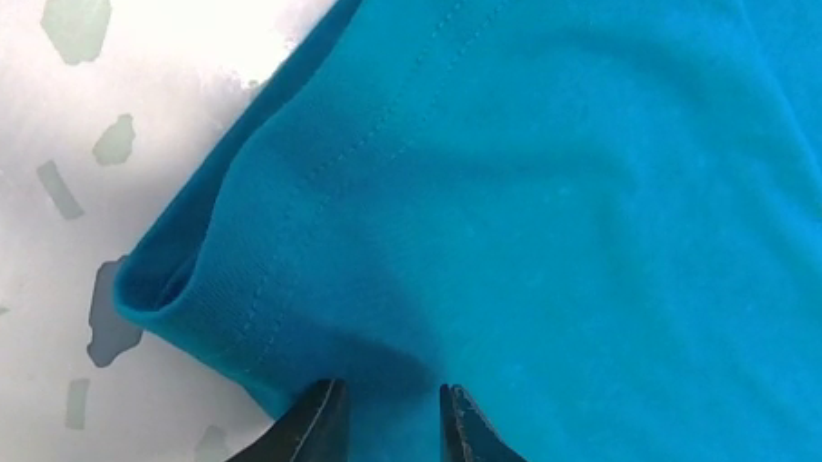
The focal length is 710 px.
Q: What left-right shift would put the TCP in line with the teal cloth seen at <629, 156>?
(A) 0.05 m left
(B) 0.05 m right
A: (B)
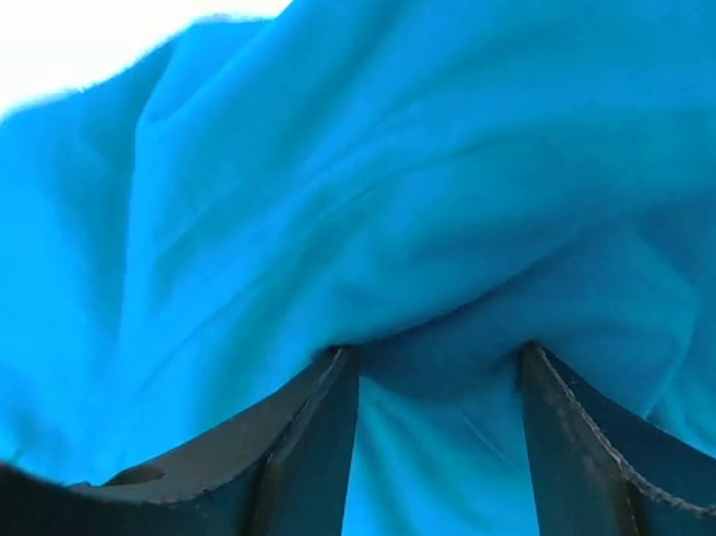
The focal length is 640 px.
Q: What left-right shift would put the TCP in line with the cloth seen at <589, 121>?
(A) 0.03 m right
(B) 0.03 m left
A: (A)
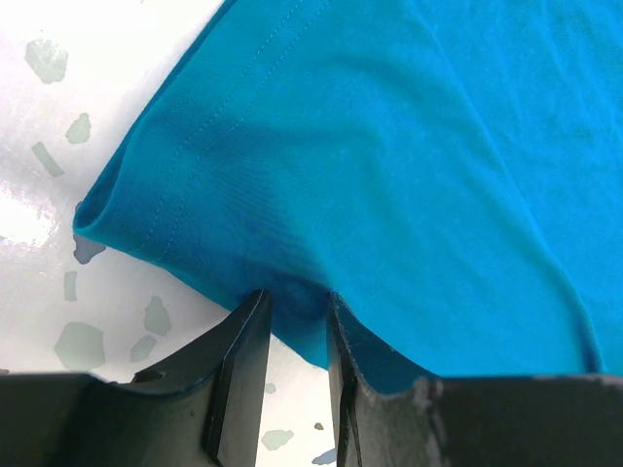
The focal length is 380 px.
Q: What left-right shift would put the TCP in line with the teal cloth seen at <412, 158>?
(A) 0.05 m left
(B) 0.05 m right
A: (B)
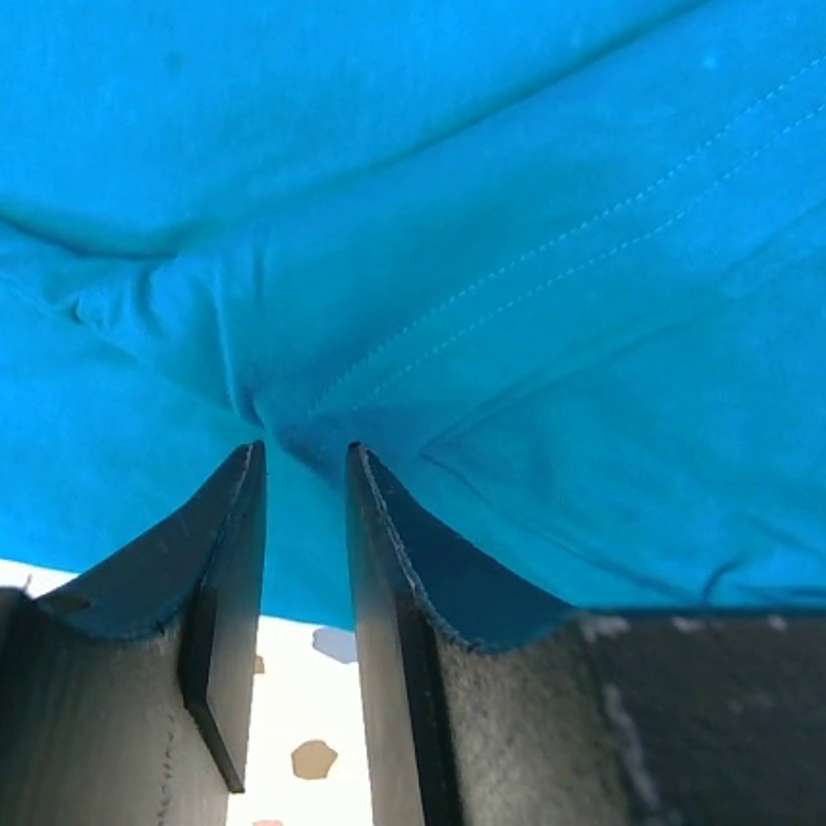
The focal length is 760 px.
Q: What left-right shift would put the TCP in line with the teal cloth seen at <74, 197>?
(A) 0.05 m right
(B) 0.05 m left
A: (B)
